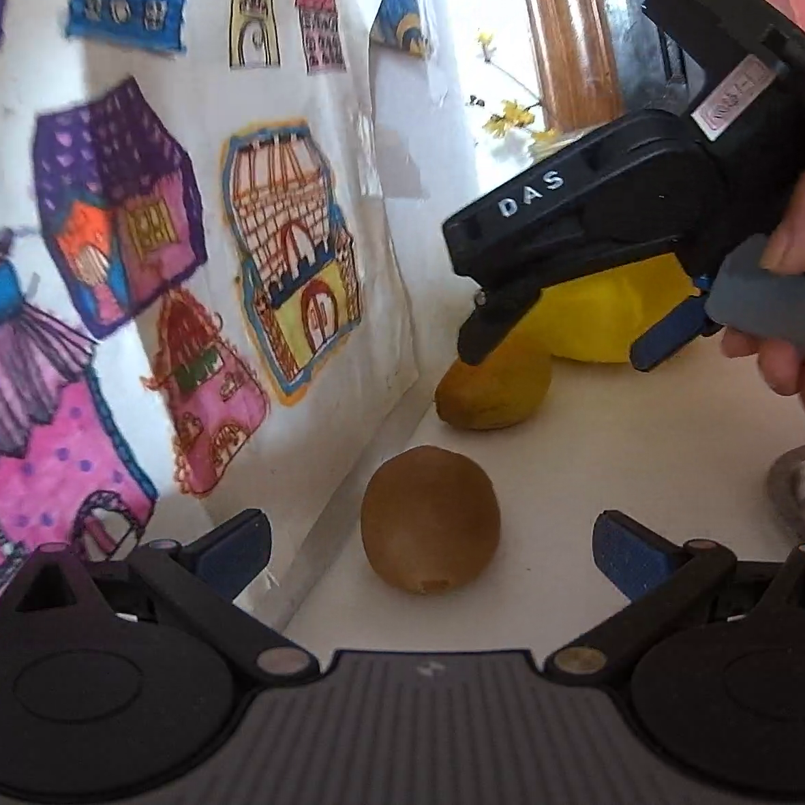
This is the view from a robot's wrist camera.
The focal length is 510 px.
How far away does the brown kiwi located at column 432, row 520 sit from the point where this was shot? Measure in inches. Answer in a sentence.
The brown kiwi located at column 432, row 520 is at a depth of 7.1 inches.
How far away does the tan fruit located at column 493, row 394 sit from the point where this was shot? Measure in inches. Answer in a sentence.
The tan fruit located at column 493, row 394 is at a depth of 10.9 inches.
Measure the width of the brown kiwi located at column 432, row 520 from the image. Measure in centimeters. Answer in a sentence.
In reality, the brown kiwi located at column 432, row 520 is 5.4 centimeters wide.
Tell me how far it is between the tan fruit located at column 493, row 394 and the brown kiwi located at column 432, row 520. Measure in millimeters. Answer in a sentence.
Measured in 3D, the distance from the tan fruit located at column 493, row 394 to the brown kiwi located at column 432, row 520 is 112 millimeters.
